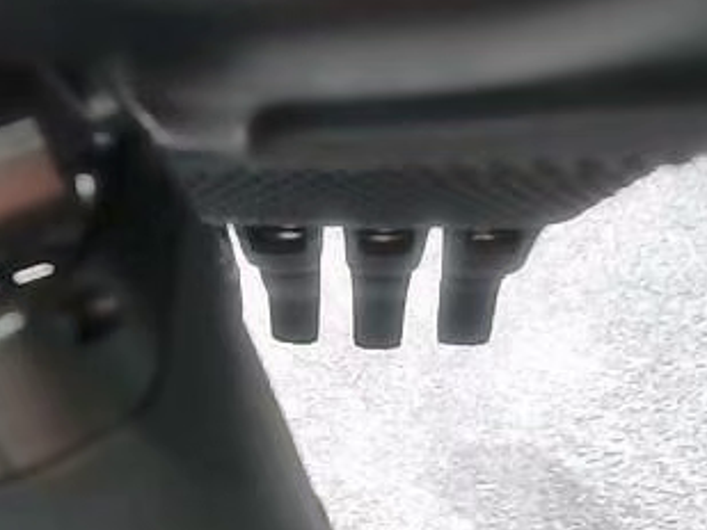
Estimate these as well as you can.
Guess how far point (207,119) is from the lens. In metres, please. 0.064 m.
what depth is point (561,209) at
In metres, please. 0.085 m.
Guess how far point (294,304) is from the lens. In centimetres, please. 20.8 cm.
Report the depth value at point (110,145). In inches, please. 2.5 in.
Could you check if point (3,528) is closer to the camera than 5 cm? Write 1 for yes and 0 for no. 0
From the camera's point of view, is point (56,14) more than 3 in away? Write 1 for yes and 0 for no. 0
